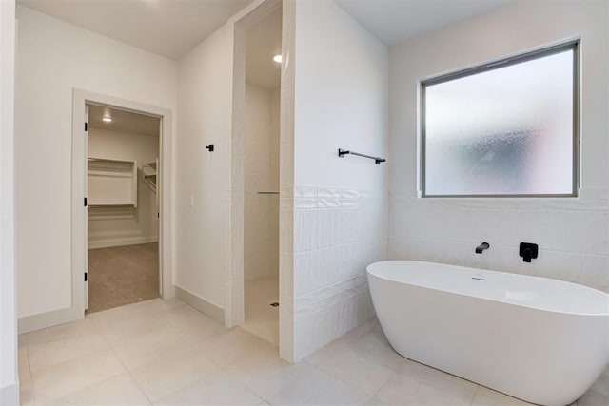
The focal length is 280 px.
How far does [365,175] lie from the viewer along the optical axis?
2.50 metres

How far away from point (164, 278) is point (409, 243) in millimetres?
2572

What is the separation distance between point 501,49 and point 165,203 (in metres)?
3.38

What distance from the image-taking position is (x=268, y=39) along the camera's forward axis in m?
2.63

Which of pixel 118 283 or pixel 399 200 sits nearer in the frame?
pixel 399 200

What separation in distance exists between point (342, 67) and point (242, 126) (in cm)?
96

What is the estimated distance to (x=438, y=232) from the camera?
2.49 meters

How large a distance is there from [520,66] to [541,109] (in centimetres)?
39

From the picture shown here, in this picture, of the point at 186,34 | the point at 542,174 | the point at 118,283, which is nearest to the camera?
the point at 542,174

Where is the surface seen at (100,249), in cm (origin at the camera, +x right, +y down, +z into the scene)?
(-419, 96, 575)

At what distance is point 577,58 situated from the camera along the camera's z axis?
77.5 inches

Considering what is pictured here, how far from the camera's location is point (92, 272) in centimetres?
396

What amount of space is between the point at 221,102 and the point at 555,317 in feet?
8.77

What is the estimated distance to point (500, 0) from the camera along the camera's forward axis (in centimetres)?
208

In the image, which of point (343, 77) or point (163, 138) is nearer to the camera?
point (343, 77)

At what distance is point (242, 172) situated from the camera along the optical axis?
2.47 m

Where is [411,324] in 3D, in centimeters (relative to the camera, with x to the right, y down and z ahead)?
(69, 79, 181)

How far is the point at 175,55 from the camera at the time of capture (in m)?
2.97

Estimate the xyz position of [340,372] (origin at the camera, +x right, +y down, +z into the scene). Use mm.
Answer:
(223, 1056, 1746)

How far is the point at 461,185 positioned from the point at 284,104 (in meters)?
1.73

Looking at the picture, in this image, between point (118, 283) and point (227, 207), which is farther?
point (118, 283)

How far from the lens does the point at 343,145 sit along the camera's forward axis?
225 centimetres

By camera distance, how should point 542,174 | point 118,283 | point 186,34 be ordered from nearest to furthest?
point 542,174
point 186,34
point 118,283
